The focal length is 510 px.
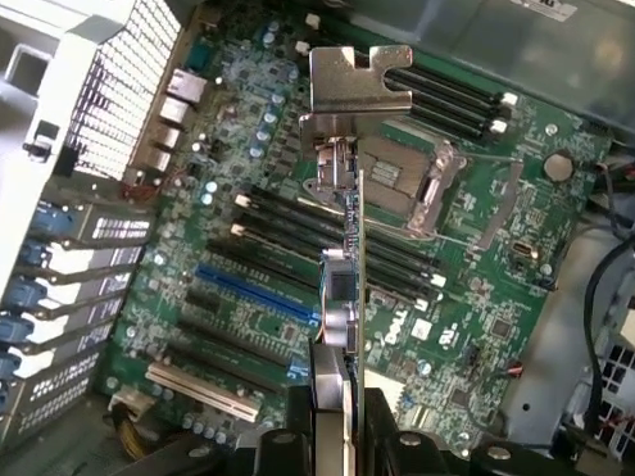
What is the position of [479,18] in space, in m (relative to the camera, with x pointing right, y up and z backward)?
(0.095, 0.129, -0.302)

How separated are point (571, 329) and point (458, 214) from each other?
0.398 ft

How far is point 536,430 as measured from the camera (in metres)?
0.383

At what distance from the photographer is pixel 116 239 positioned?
30.9cm

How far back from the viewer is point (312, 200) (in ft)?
1.213

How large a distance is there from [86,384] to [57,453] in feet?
0.236

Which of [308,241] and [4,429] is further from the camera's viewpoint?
[308,241]

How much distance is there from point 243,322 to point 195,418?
8.1 cm

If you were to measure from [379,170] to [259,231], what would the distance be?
0.097m

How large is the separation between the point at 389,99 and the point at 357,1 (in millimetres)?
246

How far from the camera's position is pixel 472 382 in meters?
0.369

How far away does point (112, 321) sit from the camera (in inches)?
14.40

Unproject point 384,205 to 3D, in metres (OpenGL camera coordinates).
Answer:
(0.048, 0.023, -0.367)

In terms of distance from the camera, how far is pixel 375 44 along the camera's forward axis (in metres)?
0.366

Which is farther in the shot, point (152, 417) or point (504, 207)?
point (152, 417)

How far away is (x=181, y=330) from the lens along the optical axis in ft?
1.221

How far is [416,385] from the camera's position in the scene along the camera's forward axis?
37.0 cm

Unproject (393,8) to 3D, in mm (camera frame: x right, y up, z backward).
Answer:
(49, 149, -332)

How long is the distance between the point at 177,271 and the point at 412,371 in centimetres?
18.8

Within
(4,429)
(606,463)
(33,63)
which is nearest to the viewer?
(4,429)

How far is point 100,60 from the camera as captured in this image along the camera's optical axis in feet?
0.794

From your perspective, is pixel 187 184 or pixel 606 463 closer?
pixel 606 463

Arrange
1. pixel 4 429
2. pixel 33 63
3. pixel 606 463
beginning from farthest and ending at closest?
pixel 33 63
pixel 606 463
pixel 4 429
